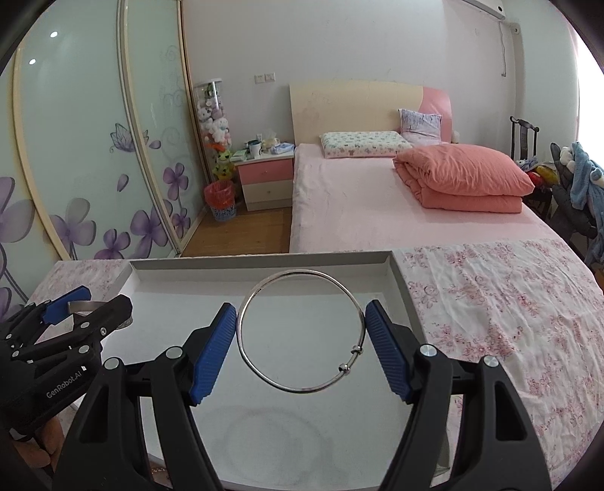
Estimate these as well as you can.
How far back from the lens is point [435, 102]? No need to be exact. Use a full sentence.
Along the camera's viewing axis, point [435, 102] is 1579 mm out.
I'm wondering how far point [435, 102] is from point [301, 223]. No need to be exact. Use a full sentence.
The straight-line distance between point [301, 223] and point [435, 102] is 1842 mm.
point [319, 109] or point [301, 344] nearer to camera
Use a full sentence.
Of point [301, 344] and point [319, 109], the one nearer the lens is point [301, 344].
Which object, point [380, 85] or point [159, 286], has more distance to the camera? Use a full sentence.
Comparing how far point [380, 85] and point [159, 286] are from the camera, the farther is point [380, 85].
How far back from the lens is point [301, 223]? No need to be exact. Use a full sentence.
From the look of it, point [301, 223] is 935 mm from the camera.
